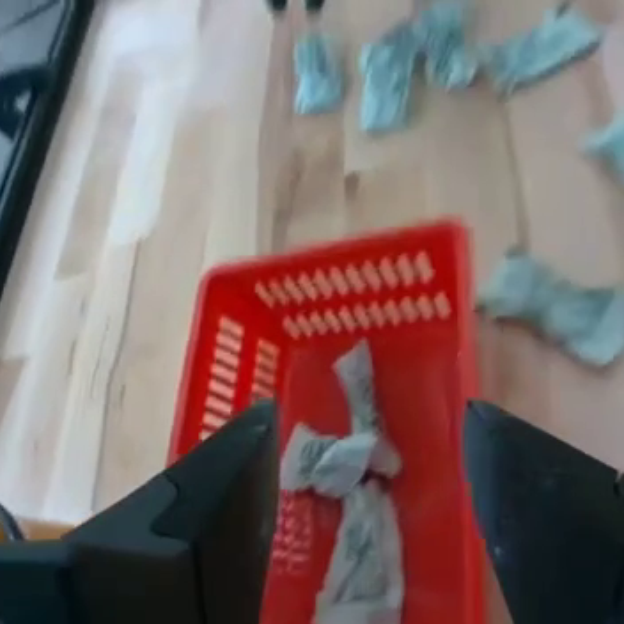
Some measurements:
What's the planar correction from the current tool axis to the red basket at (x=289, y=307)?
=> Left: 0.024m and down: 0.023m.
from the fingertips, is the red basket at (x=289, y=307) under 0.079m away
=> No.
